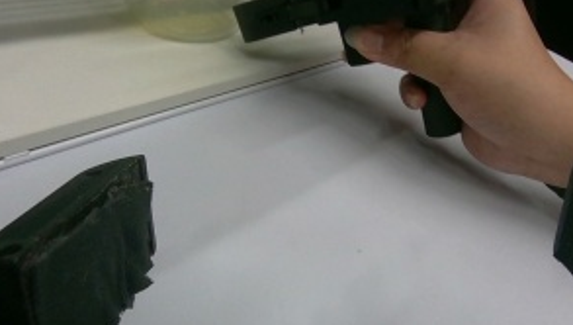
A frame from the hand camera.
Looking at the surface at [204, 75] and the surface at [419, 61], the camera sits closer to the surface at [419, 61].
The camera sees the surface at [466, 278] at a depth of 20.6 centimeters.
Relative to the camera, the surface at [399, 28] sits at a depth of 22.8 centimeters.
